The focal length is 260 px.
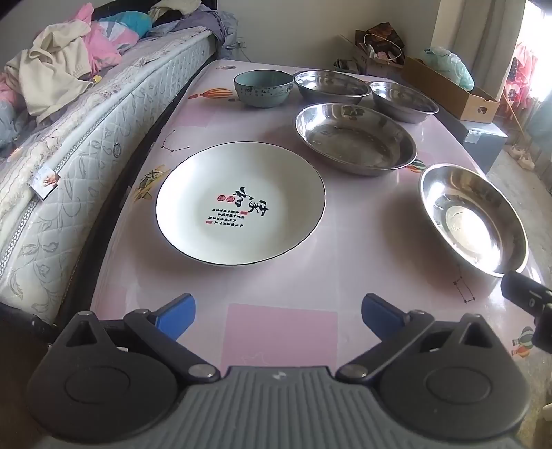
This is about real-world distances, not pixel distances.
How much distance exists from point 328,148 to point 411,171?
0.14m

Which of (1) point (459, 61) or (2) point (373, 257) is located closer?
(2) point (373, 257)

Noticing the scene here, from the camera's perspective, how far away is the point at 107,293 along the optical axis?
22.5 cm

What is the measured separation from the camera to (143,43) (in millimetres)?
957

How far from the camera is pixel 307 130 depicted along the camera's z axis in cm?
38.1

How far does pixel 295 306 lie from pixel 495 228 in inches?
12.99

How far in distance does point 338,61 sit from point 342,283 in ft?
5.84

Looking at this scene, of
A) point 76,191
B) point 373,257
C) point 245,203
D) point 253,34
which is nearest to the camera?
point 373,257

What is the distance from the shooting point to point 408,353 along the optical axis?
0.07 metres

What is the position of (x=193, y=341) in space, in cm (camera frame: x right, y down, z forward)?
(-7.4, 9.2, 20.6)

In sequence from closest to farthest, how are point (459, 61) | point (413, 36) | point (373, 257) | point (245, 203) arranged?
point (373, 257)
point (245, 203)
point (459, 61)
point (413, 36)

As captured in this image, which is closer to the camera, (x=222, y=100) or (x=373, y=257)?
(x=373, y=257)

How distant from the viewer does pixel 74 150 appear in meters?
0.43

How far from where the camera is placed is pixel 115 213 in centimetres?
62.1

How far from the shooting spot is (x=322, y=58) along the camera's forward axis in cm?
161.7

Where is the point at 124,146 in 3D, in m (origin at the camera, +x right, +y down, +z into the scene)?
(-0.463, -0.270, 0.644)

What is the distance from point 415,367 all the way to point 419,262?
24.1 cm

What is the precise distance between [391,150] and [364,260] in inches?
8.71

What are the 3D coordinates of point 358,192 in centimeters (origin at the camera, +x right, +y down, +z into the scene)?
(10.6, -5.7, 32.3)

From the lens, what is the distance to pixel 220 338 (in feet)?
0.69

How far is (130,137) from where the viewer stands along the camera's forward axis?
67.5 centimetres

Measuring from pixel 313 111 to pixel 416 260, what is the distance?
0.29m
